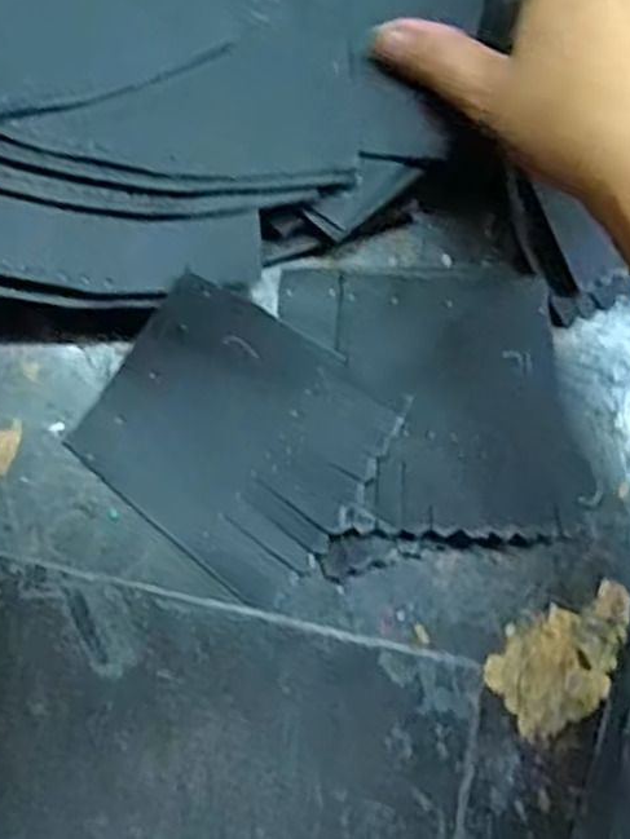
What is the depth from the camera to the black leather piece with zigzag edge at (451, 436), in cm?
35.2
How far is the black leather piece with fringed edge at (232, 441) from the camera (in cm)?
34.1
